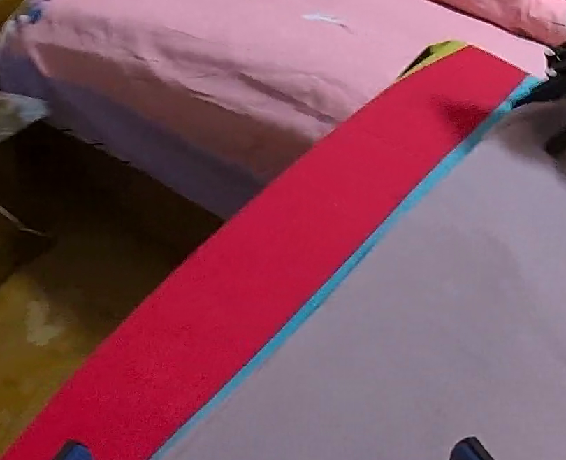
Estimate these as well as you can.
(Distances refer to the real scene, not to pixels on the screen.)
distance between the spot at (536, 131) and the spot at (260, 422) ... 28.8 centimetres
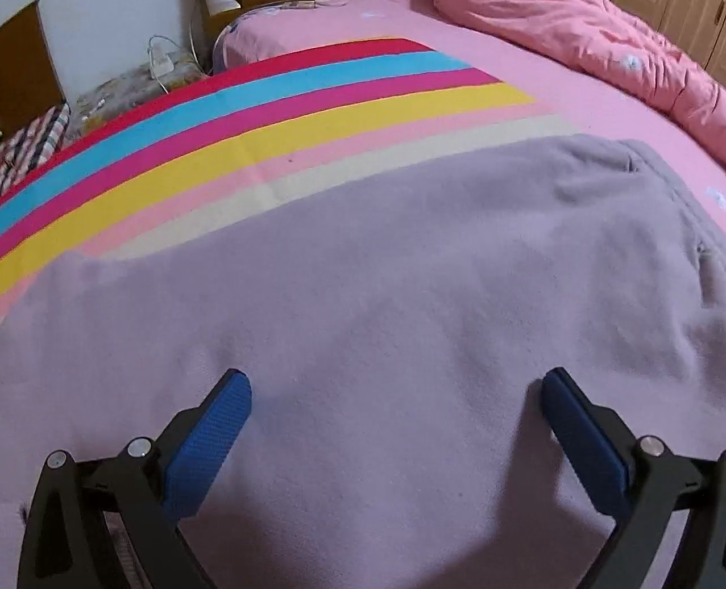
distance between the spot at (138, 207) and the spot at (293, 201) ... 11.2 centimetres
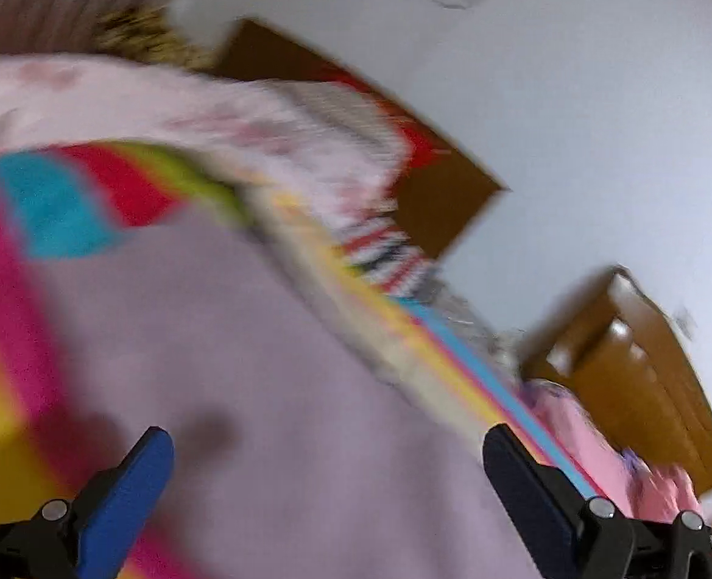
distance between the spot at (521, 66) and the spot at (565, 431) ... 142.4 centimetres
